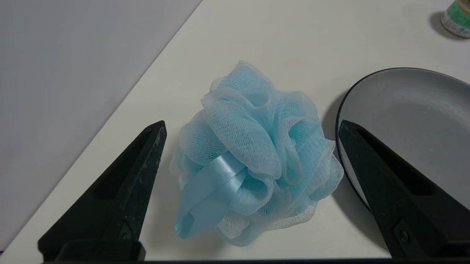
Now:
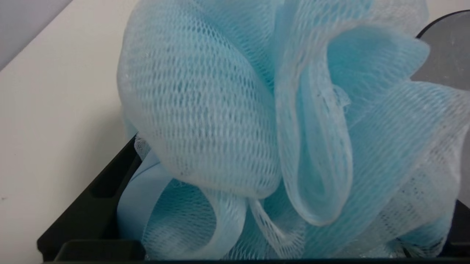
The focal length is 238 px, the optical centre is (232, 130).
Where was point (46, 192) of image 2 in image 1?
hidden
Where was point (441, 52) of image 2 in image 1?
[371, 96]
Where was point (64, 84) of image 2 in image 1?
[144, 119]
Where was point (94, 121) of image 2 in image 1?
hidden
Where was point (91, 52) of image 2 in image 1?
[158, 100]
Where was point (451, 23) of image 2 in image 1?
[378, 77]
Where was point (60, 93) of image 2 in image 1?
[142, 124]
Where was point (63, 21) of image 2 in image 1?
[142, 83]
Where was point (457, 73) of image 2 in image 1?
[383, 109]
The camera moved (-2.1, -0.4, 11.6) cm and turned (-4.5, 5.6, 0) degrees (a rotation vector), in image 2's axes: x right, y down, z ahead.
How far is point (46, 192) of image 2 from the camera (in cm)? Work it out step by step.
Match in image 1: hidden, so can't triangulate
Depth ≈ 13.7 cm
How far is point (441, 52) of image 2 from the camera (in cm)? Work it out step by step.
Match in image 1: (371, 96)
Lens distortion: small
With the camera's turn undone = (371, 96) rotated by (4.5, -5.6, 0) degrees = (343, 79)
Parallax in x = 343 - 441 = -98 px
Pixels from centre = 343 - 232 = 111 px
Depth = (focal length * move right - pixels from centre * move ahead) / parallax = (238 * (-2.1) - 111 * 11.6) / (-98) = (-499.8 - 1287.6) / (-98) = -1787.4 / (-98) = 18.2 cm
